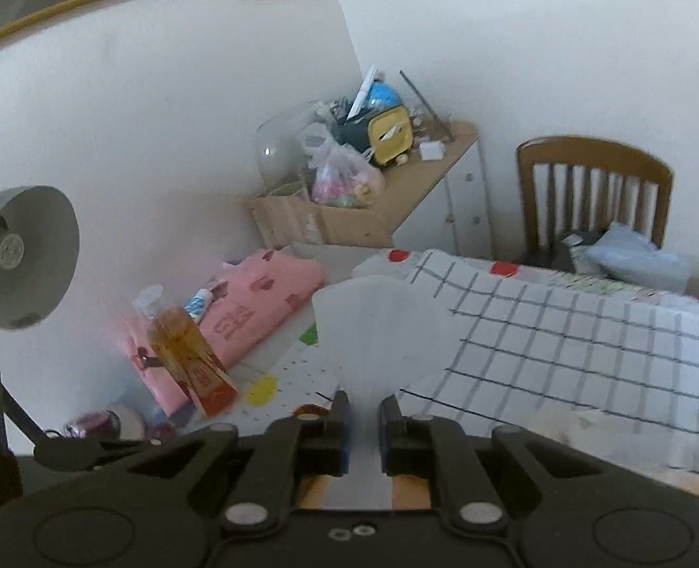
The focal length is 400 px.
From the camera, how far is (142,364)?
1.937ft

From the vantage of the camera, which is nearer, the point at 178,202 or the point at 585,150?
the point at 178,202

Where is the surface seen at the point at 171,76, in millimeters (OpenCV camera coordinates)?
(-370, -433, 680)

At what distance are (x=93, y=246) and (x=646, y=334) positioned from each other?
87.7 cm

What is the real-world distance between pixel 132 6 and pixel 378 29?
2.433 ft

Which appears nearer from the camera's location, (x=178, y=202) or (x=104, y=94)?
(x=104, y=94)

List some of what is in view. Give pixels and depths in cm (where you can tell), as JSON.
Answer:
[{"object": "chair", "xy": [593, 192], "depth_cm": 94.9}, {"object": "white cloth", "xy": [381, 333], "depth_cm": 14.7}, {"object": "grey desk lamp", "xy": [17, 258]}, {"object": "bottle", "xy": [187, 360], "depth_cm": 45.5}]

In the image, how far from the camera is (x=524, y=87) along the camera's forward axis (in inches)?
36.68

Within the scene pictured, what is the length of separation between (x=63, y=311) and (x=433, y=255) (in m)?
0.65

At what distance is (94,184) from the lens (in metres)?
0.60

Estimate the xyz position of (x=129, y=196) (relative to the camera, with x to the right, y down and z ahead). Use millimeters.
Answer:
(-421, -173, 663)

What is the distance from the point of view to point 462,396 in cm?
41.7

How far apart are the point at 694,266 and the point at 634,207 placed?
1.137 ft

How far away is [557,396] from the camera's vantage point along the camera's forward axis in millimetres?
373

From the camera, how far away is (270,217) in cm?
85.1

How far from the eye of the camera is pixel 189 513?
5.2 cm

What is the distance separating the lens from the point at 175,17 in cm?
64.4
